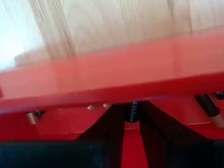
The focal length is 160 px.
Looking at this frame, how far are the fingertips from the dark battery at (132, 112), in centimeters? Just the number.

1.2

